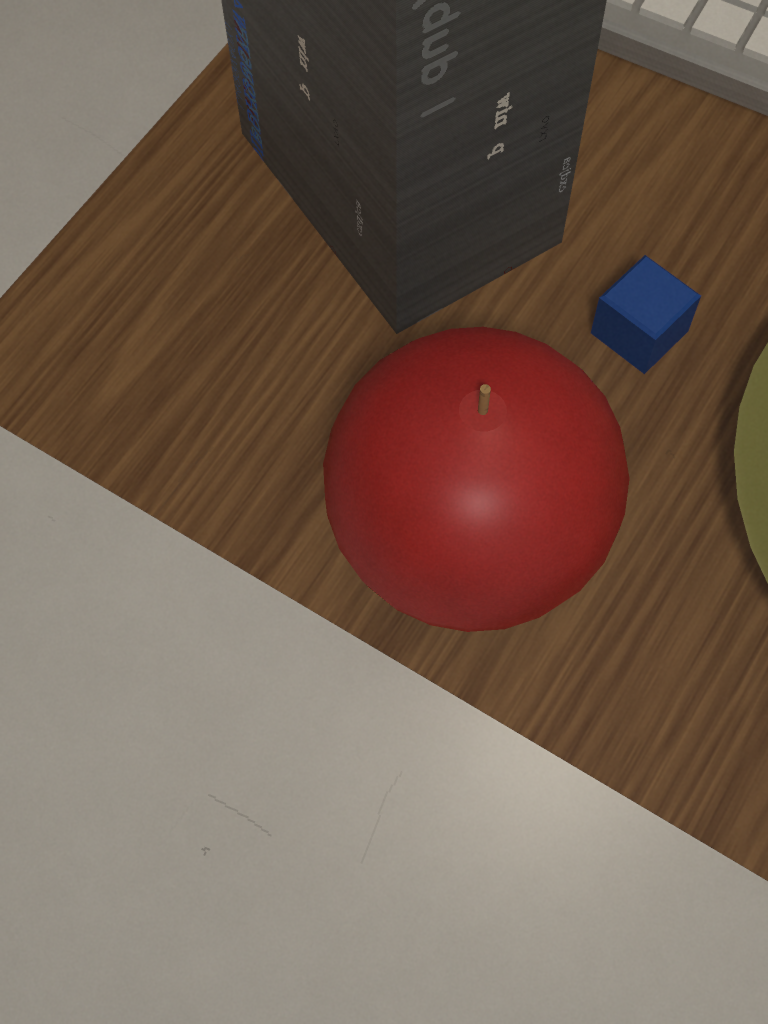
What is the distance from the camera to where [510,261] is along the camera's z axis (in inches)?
16.46

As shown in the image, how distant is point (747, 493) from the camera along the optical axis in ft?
1.20

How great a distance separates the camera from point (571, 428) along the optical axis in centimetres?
32.1

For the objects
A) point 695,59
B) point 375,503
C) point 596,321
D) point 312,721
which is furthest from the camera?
point 695,59

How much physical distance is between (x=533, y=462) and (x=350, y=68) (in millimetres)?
112

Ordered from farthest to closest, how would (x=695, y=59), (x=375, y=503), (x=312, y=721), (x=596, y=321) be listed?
1. (x=695, y=59)
2. (x=596, y=321)
3. (x=312, y=721)
4. (x=375, y=503)

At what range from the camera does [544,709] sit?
362 mm

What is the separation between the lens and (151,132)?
1.475 ft

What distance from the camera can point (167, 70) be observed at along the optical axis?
462 mm

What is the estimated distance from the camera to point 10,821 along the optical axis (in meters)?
0.35

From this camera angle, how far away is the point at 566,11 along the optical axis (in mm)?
330

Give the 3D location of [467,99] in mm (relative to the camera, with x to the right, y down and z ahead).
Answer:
(21, -105, 336)

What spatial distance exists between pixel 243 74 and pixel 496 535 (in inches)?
7.38

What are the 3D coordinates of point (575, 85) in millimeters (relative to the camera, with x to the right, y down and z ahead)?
(52, -116, 359)

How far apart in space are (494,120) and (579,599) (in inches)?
5.28

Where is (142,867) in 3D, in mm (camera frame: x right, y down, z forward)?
(-63, 93, 346)

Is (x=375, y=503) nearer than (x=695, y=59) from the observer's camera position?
Yes

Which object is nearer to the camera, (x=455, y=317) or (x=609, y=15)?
(x=455, y=317)

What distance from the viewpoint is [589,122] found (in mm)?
450

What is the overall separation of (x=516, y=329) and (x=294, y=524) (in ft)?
0.31

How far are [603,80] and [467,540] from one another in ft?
0.72

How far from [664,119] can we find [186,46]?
0.17 meters
